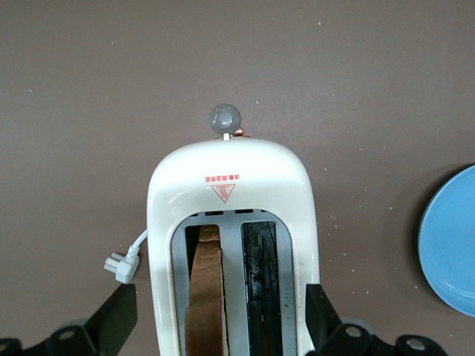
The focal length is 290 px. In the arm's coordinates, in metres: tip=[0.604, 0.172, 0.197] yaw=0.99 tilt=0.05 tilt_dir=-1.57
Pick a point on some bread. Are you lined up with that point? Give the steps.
Bread: at (205, 290)
Where the gripper would land: (224, 275)
Error right in the image: about -0.010 m
Error up in the image: about -0.003 m
Image right, in the arm's axes = (cos(yaw), sin(yaw)) = (cos(0.99), sin(0.99)) = (0.549, 0.836)
Image up, in the arm's axes = (-sin(yaw), cos(yaw)) = (-0.836, 0.549)
Move = error right * image right + error up * image up = -0.010 * (0.549, 0.836) + (-0.003) * (-0.836, 0.549) = (-0.003, -0.010) m
Goal = tip + move = (0.604, 0.172) + (-0.003, -0.010) = (0.601, 0.162) m
Distance to move = sqrt((-0.003)^2 + (-0.010)^2) = 0.010 m
Lined up (within 0.02 m)? 0.010 < 0.02, so yes
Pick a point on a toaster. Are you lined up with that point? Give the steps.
Toaster: at (231, 245)
Where the gripper would land: (224, 275)
Error right in the image: about 0.002 m
Error up in the image: about 0.008 m
Image right, in the arm's axes = (cos(yaw), sin(yaw)) = (cos(0.99), sin(0.99)) = (0.549, 0.836)
Image up, in the arm's axes = (-sin(yaw), cos(yaw)) = (-0.836, 0.549)
Move = error right * image right + error up * image up = 0.002 * (0.549, 0.836) + 0.008 * (-0.836, 0.549) = (-0.006, 0.006) m
Goal = tip + move = (0.604, 0.172) + (-0.006, 0.006) = (0.598, 0.178) m
Distance to move = sqrt((-0.006)^2 + 0.006^2) = 0.008 m
Lined up (within 0.02 m)? 0.008 < 0.02, so yes
